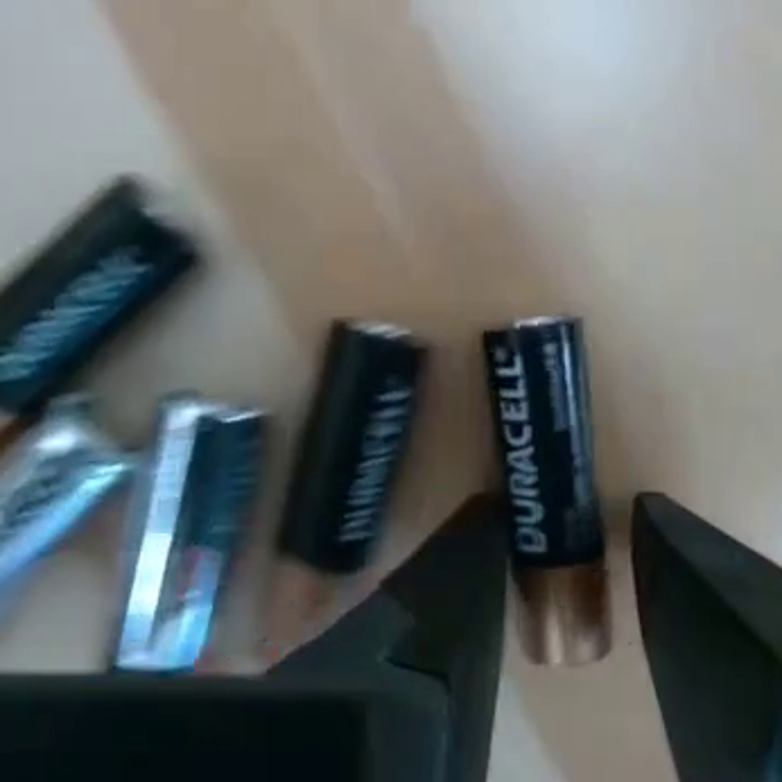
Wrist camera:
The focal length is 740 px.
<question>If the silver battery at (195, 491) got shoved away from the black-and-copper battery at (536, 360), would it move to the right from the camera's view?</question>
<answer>No.</answer>
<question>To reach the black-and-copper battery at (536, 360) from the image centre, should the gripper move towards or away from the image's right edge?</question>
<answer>Towards.</answer>
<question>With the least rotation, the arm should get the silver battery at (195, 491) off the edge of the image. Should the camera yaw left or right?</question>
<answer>Right.</answer>
